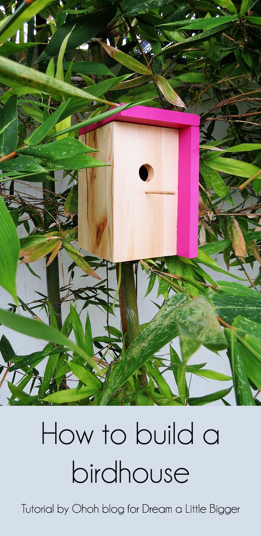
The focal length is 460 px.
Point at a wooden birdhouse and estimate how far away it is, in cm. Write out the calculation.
Pixel: (141, 185)
Opposite edges: (128, 259), (154, 108)
Size in the image = sqrt((154 - 128)^2 + (259 - 108)^2) = 153 px
True size: about 25.1 cm
Depth = focal length * true size / size in the image = 460 * 25.1 / 153 = 75.5 cm
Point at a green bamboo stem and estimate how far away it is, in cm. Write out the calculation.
Pixel: (53, 269)
Opposite edges: (48, 181), (60, 331)
Size in the image = sqrt((60 - 48)^2 + (331 - 181)^2) = 150 px
True size: about 31.6 cm
Depth = focal length * true size / size in the image = 460 * 31.6 / 150 = 96.9 cm
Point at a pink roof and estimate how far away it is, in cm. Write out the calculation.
Pixel: (148, 118)
Opposite edges: (80, 128), (199, 117)
Size in the image = sqrt((199 - 80)^2 + (128 - 117)^2) = 120 px
True size: about 18.4 cm
Depth = focal length * true size / size in the image = 460 * 18.4 / 120 = 70.5 cm
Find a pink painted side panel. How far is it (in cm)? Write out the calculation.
Pixel: (187, 193)
Opposite edges: (186, 256), (188, 126)
Size in the image = sqrt((188 - 186)^2 + (256 - 126)^2) = 130 px
True size: about 21.9 cm
Depth = focal length * true size / size in the image = 460 * 21.9 / 130 = 77.5 cm
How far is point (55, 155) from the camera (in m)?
0.514
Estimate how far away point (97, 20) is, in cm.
68.2
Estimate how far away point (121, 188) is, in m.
0.713
